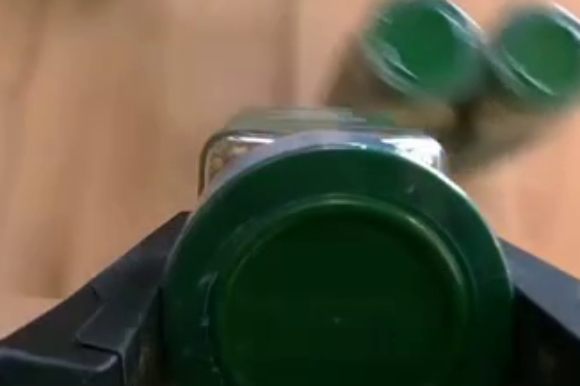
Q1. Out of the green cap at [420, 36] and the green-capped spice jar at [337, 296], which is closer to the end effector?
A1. the green-capped spice jar

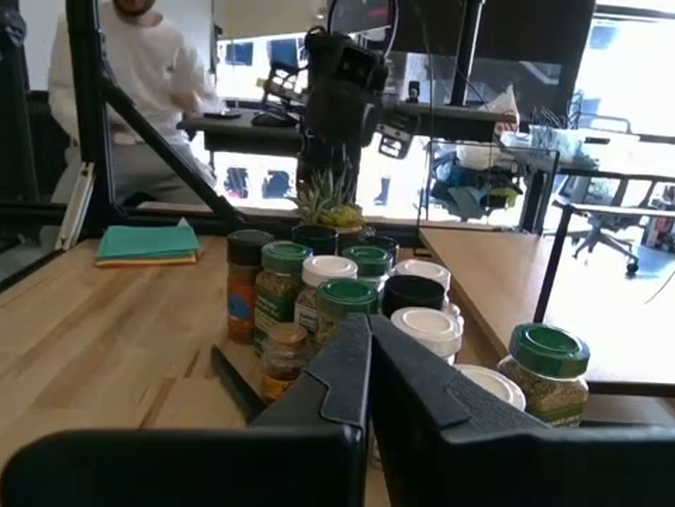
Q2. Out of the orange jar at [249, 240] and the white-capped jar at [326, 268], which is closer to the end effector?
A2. the white-capped jar

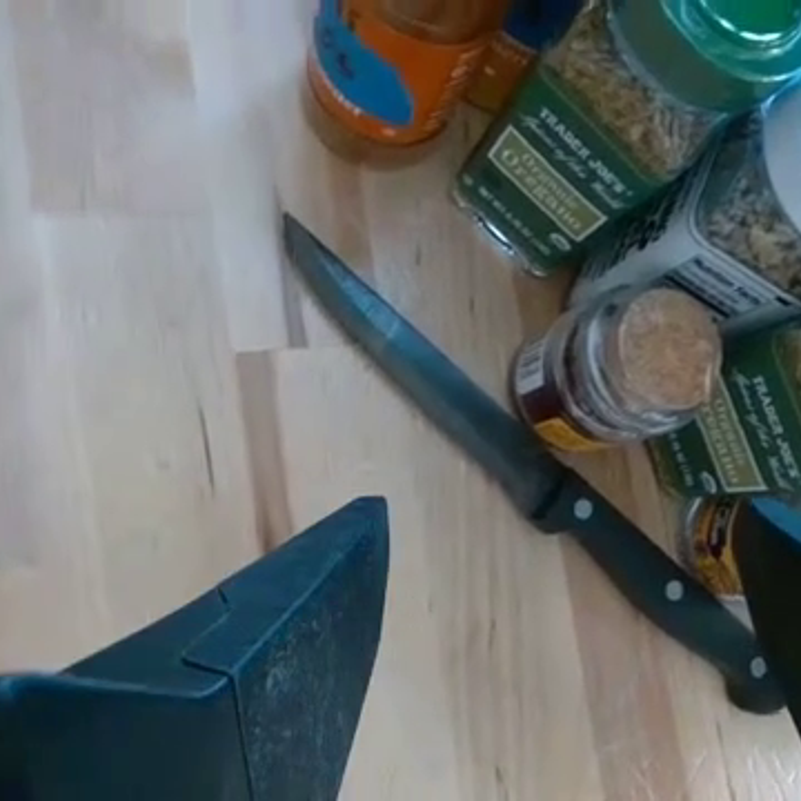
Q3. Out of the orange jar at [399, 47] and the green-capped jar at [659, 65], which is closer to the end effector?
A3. the green-capped jar

